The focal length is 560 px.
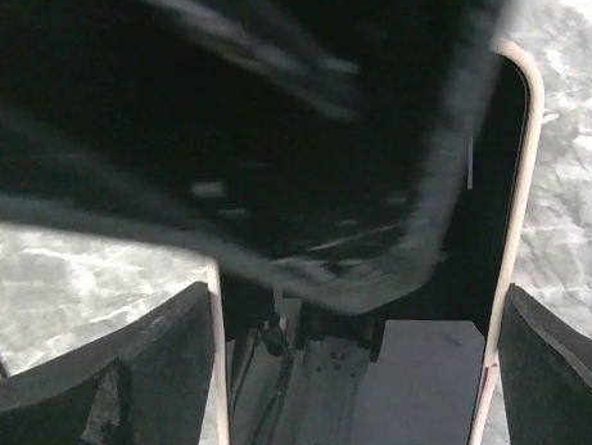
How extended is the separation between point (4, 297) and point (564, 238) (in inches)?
10.03

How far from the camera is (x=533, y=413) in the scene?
104mm

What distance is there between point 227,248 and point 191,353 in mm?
76

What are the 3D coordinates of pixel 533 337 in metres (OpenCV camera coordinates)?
(0.047, 0.023, 0.105)

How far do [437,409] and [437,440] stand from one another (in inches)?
0.41

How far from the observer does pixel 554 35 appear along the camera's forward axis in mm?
238

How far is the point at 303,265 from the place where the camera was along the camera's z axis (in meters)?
0.06

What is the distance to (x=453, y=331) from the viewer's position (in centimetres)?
14.1

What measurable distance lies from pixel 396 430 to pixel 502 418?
11.9 centimetres

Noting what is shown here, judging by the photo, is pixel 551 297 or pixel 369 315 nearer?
pixel 369 315

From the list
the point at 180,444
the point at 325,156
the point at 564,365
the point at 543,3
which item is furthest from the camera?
the point at 543,3

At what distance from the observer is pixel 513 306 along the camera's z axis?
12.3 centimetres

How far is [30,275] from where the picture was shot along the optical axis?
10.55 inches

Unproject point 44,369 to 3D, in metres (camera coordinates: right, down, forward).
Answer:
(-0.041, 0.024, 0.098)

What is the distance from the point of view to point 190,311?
128 millimetres

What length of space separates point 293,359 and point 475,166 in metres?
0.07

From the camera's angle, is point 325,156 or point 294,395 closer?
point 325,156

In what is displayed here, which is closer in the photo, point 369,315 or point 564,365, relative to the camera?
point 564,365

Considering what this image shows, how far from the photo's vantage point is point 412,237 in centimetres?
6.1

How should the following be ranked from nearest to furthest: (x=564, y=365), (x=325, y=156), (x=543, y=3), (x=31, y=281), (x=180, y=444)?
(x=325, y=156)
(x=564, y=365)
(x=180, y=444)
(x=543, y=3)
(x=31, y=281)

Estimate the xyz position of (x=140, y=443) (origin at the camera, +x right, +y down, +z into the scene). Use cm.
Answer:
(-2.7, 3.9, 10.3)

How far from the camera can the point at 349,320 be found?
144mm

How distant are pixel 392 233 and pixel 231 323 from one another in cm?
9.7
